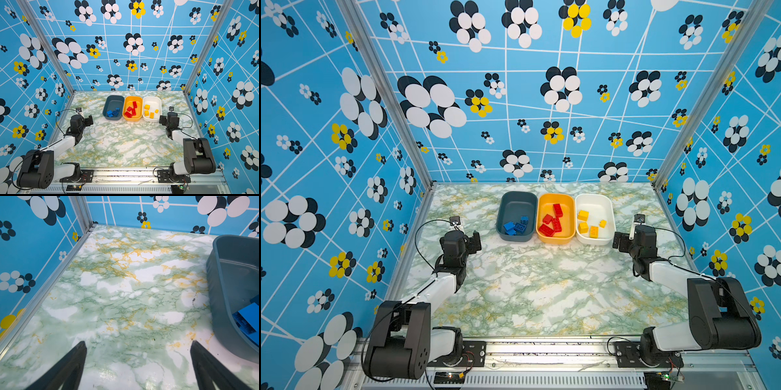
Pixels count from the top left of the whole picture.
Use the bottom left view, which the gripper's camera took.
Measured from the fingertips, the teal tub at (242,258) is 34.8 centimeters away.
